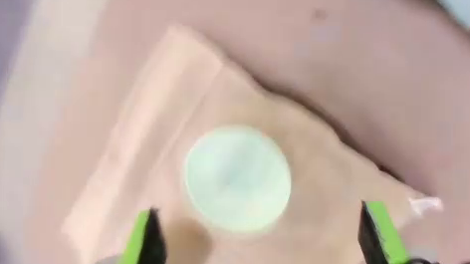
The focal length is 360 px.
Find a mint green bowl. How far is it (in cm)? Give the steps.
Position in the image: (239, 178)
Endpoints: (183, 179), (291, 179)
Span in the image = 291 - 183 = 108 px
True span ≈ 11.7 cm
Depth = focal length · true span / span in the image = 360 · 11.7 / 108 = 39.0 cm
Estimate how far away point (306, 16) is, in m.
0.380
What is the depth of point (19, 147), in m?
1.461
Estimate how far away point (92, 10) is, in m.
1.318
